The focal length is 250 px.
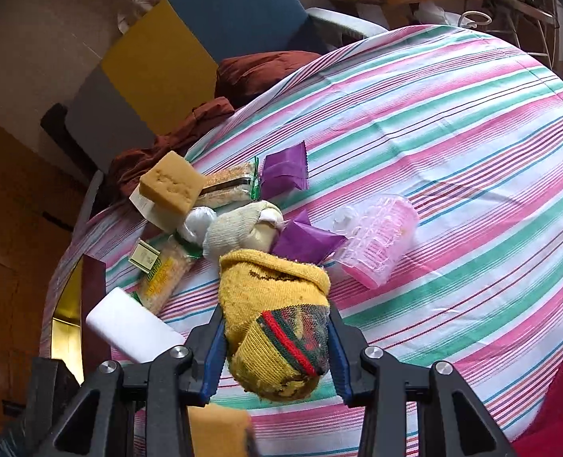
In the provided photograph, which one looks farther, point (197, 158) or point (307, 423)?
point (197, 158)

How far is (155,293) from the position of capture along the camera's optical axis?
0.841 feet

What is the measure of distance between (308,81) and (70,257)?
85.6 centimetres

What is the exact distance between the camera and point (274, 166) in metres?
0.25

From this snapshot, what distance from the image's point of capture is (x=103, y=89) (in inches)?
26.89

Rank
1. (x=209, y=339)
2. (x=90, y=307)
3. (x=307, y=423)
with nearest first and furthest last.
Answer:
(x=209, y=339) < (x=307, y=423) < (x=90, y=307)

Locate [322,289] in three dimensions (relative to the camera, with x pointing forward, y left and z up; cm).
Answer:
(10.6, -1.8, -2.7)

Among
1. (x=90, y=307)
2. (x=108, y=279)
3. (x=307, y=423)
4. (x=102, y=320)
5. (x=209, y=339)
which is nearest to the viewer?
(x=209, y=339)

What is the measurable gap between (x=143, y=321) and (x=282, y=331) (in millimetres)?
209

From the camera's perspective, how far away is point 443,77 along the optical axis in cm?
23.1

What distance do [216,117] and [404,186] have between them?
31.6 cm

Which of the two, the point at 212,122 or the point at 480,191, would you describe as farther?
the point at 212,122

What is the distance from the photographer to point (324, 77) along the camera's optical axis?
1.095 ft

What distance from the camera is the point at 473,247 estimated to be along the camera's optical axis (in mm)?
147

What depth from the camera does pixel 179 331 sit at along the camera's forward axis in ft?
0.78

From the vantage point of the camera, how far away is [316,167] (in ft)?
0.85

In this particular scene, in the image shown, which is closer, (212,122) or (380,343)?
(380,343)

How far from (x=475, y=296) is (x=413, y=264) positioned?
2.25 inches

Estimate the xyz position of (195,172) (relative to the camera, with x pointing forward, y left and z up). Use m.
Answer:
(0.285, 0.105, 0.071)

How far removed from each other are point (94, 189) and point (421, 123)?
1.22 metres

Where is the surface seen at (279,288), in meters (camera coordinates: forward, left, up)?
(0.098, 0.001, -0.024)

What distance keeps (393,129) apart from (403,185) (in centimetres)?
7.9

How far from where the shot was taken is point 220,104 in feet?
1.21
